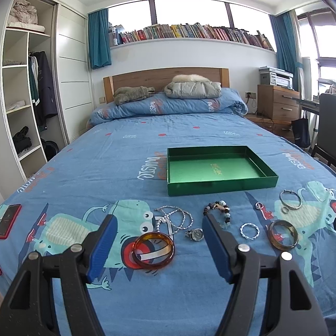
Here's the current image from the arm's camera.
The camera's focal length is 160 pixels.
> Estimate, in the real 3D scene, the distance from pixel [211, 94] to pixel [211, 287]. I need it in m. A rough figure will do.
It's about 1.50 m.
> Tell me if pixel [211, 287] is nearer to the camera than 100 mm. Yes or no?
no
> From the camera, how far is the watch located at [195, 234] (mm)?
That's 271 mm.
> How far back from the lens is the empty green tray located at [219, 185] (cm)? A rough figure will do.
The empty green tray located at [219, 185] sits about 36 cm away.
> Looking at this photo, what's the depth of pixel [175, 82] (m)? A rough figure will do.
Its depth is about 1.46 m.
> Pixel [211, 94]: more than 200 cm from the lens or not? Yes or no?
no
